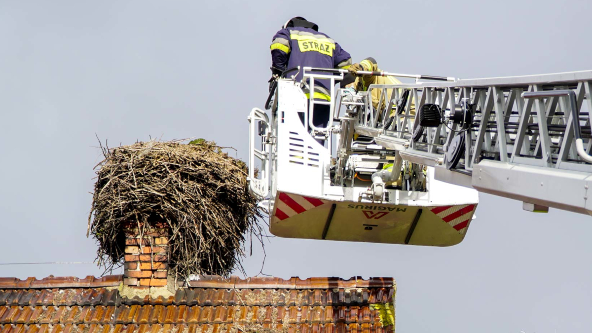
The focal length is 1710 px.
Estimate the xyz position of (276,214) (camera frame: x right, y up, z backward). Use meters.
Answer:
(-0.21, -0.52, -18.50)

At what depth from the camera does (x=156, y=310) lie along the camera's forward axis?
1862 cm

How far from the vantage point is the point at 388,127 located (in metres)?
17.8

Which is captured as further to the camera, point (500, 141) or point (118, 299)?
point (118, 299)

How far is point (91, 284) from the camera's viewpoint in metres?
19.2

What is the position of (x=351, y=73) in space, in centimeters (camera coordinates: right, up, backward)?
(63, 105, -1920)

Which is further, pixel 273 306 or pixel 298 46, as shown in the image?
pixel 298 46

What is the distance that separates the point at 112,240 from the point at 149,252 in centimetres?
209

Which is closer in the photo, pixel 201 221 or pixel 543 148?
pixel 543 148

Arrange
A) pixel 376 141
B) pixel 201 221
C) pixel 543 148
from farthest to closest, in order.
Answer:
pixel 201 221 > pixel 376 141 > pixel 543 148

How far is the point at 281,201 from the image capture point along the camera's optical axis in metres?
18.1

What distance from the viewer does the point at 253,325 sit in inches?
701

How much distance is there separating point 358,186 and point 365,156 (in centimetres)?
35

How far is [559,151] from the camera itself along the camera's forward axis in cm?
1048

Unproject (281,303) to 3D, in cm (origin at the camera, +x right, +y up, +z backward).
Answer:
(-16, -147, -1830)

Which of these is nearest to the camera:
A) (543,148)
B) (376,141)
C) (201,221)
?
(543,148)

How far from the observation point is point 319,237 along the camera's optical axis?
64.4 feet

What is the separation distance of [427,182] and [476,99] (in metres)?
5.62

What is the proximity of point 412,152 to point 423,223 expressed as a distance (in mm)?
3381

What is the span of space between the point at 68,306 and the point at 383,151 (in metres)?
3.87

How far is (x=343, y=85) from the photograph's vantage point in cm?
2033

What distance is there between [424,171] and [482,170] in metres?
6.31

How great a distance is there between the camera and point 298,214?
18.6 m
